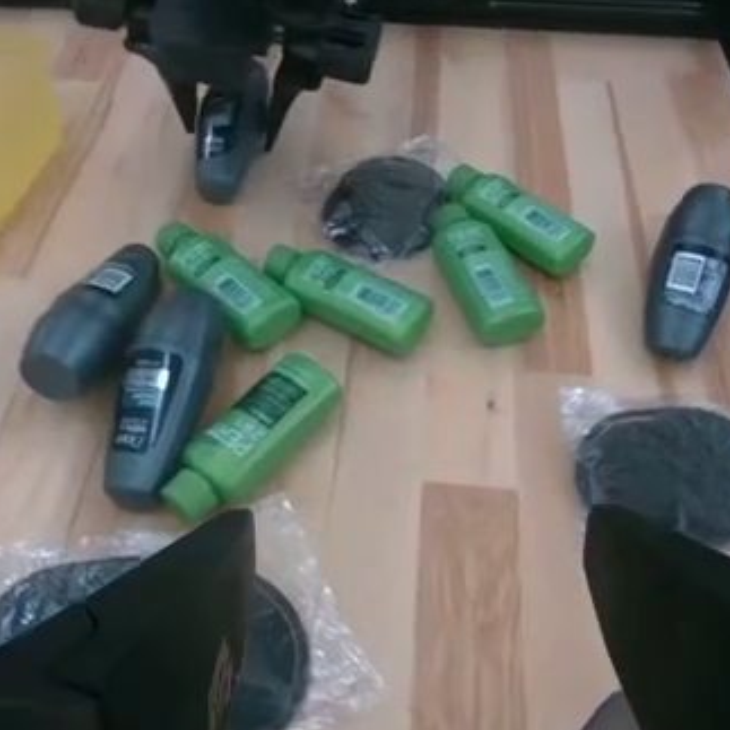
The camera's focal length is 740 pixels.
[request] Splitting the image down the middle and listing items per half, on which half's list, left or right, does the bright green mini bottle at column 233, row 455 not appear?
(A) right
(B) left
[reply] (A)
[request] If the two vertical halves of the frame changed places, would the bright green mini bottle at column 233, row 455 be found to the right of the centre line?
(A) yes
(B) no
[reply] (A)
